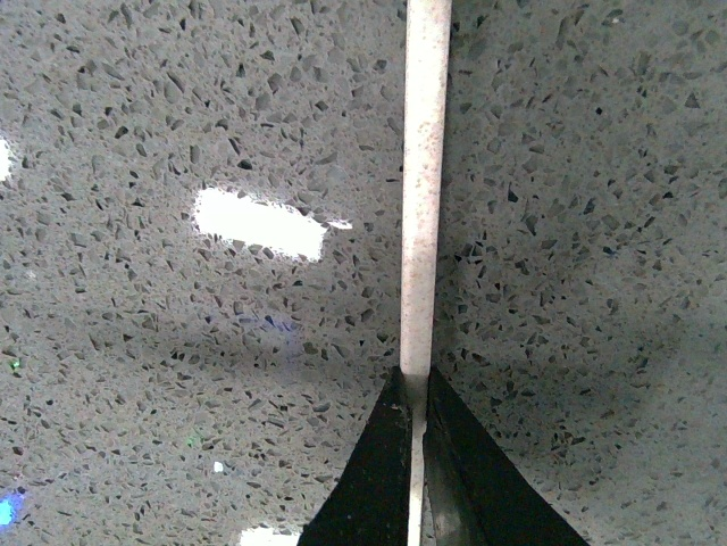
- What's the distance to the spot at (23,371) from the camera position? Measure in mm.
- 108 millimeters
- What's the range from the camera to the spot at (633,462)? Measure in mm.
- 107 millimeters
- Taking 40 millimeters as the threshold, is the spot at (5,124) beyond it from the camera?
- yes
